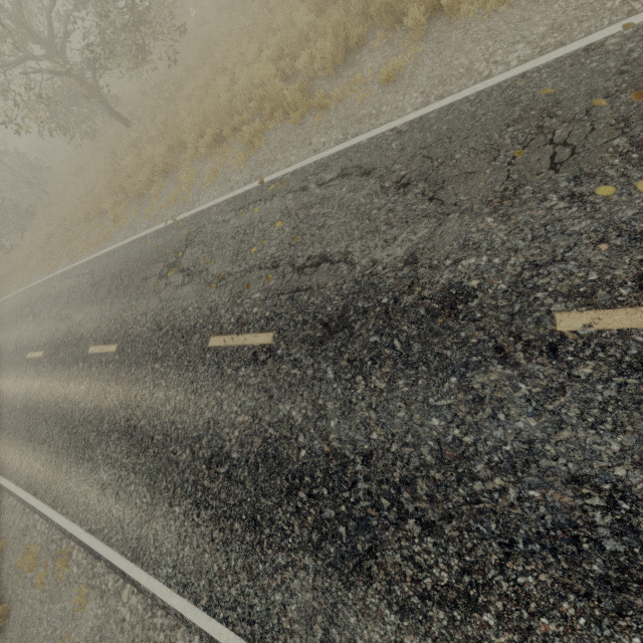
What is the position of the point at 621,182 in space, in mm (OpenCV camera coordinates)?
(2842, -1319, 3047)

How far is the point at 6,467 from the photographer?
29.7 feet

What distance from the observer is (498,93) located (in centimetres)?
429

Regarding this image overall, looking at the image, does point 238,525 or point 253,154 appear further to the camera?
point 253,154

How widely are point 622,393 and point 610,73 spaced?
3.53 m

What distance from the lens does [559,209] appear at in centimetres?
327

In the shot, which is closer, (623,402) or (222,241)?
(623,402)

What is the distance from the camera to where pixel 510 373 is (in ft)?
9.80

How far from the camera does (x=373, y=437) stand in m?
3.50

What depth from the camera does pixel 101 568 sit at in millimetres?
5543

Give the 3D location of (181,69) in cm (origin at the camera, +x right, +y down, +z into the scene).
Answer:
(-599, -1076, 1374)

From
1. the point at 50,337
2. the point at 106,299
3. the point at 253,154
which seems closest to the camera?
the point at 253,154

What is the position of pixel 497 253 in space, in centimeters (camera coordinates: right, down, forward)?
(189, -73, 345)

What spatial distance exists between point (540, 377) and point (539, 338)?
0.36 meters

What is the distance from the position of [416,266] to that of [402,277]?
21cm

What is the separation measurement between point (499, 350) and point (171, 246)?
7720 millimetres

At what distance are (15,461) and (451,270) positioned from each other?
11965 mm

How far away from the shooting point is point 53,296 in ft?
39.8

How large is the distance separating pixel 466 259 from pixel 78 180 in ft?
69.2

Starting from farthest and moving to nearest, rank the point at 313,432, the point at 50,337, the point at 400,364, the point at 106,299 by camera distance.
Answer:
the point at 50,337 > the point at 106,299 > the point at 313,432 > the point at 400,364

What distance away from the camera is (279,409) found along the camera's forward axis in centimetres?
433

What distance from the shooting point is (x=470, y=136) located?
13.9 feet

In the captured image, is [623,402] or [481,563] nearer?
[623,402]
